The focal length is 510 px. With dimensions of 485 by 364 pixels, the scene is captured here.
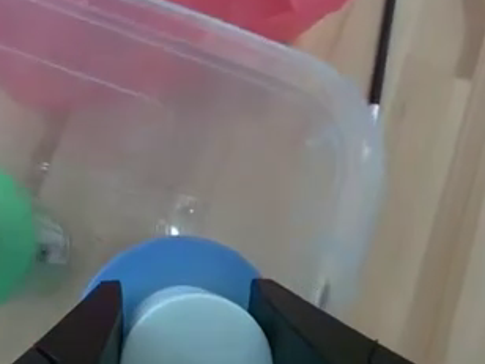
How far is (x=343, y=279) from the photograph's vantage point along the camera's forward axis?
6.02 inches

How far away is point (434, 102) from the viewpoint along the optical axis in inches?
13.34

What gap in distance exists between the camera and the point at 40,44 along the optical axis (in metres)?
0.182

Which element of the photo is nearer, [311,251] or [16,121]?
[311,251]

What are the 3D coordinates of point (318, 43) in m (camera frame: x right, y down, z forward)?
(0.044, -0.083, 0.328)

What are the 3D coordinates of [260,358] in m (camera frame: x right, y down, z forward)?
(0.003, 0.030, 0.089)

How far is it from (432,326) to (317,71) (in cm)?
21.4

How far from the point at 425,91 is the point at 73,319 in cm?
30.2

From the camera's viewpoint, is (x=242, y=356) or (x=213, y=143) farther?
(x=213, y=143)

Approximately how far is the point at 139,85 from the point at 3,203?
0.080m

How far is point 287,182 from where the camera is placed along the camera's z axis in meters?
0.308

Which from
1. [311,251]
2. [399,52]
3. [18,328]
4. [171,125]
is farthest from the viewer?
[399,52]

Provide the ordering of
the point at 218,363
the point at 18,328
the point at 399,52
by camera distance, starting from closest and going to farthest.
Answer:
the point at 218,363 < the point at 18,328 < the point at 399,52

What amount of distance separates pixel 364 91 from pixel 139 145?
14.0 cm

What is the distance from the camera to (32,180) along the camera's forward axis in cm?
27.2

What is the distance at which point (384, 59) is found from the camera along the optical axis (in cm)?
33.4

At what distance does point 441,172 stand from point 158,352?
28.2 centimetres

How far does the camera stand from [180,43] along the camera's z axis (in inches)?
5.98

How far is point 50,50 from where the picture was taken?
18.7cm

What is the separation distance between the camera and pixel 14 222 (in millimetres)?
136

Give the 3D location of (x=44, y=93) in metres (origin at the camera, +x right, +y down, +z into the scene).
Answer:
(-0.114, -0.051, 0.282)

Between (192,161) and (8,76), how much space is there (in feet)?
0.386

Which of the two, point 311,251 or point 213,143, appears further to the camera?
point 213,143
